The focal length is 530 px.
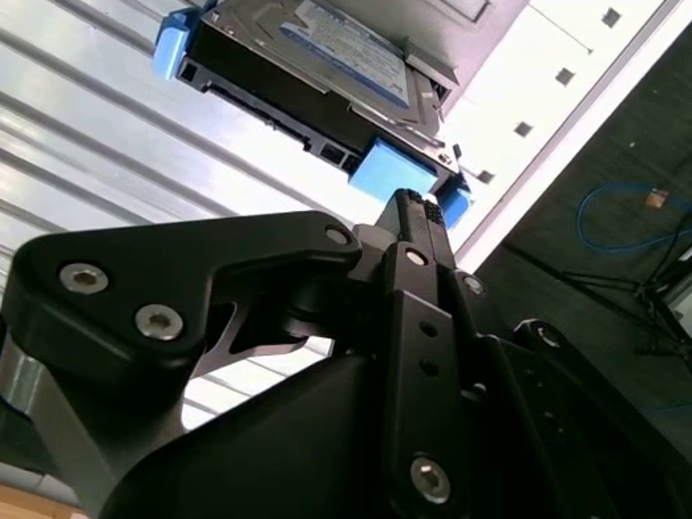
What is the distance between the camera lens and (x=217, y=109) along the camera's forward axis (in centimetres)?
34.0

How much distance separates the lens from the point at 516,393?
3.30 inches

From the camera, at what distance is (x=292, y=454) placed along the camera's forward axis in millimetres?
68

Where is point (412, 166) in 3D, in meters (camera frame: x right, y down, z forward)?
(0.023, -0.032, 0.182)

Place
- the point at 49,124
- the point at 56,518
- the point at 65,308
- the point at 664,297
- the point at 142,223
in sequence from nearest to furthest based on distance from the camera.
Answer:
the point at 65,308 → the point at 49,124 → the point at 142,223 → the point at 56,518 → the point at 664,297

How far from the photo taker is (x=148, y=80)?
0.33m

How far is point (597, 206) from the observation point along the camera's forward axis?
123.1cm

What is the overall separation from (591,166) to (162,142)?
108.1 cm

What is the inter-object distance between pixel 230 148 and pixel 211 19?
0.616 feet

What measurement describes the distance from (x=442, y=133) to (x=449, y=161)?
28 mm

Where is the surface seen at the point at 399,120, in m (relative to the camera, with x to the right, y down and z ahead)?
(0.020, -0.051, 0.192)

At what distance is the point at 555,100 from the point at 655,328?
0.97 meters

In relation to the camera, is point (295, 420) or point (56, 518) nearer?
point (295, 420)

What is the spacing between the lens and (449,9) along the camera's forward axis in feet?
0.93

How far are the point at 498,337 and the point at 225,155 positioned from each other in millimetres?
288

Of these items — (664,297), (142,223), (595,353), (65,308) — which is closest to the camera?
(65,308)

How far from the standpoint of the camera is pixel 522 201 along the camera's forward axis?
0.36 m

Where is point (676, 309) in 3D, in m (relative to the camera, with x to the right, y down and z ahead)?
(0.800, 0.122, 1.222)

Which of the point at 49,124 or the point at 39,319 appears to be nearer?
the point at 39,319

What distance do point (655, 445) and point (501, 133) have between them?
0.900 ft

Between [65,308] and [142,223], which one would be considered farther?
[142,223]

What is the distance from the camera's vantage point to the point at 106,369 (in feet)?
0.23

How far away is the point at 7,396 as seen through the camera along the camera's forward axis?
0.08 metres
